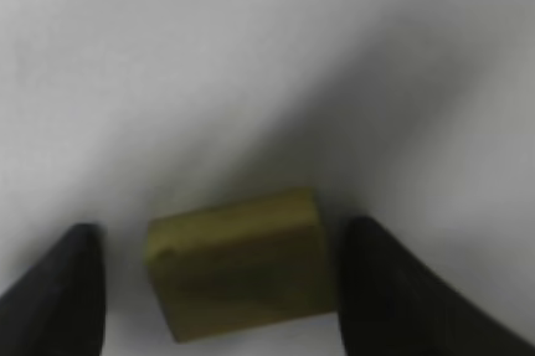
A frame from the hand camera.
What would you say the width of the small yellow eraser is?
[A] 0.015 metres
[B] 0.032 metres
B

